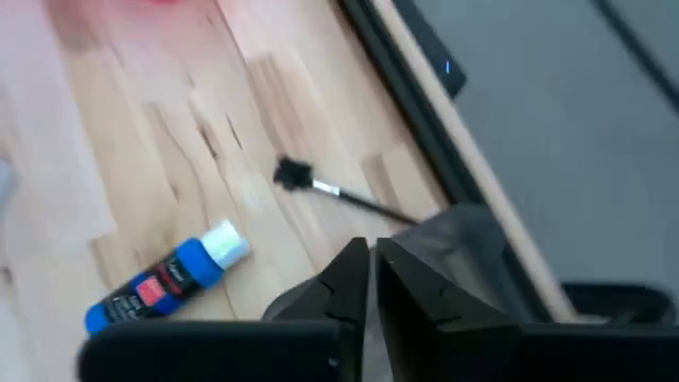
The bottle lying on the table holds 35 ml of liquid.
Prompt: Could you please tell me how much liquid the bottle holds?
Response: 35 ml

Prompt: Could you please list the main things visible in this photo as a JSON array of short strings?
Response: ["blue bottle with a white cap", "dark brush", "light wooden surface", "black gripper", "dark grey cloth-like item"]

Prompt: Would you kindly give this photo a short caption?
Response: Robot gripper above a tabletop with craft supplies

Prompt: What's the range from the camera to the spot at pixel (207, 151)? I need it in mm. Digits only.
Response: 261

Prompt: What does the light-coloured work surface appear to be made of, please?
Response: Wood

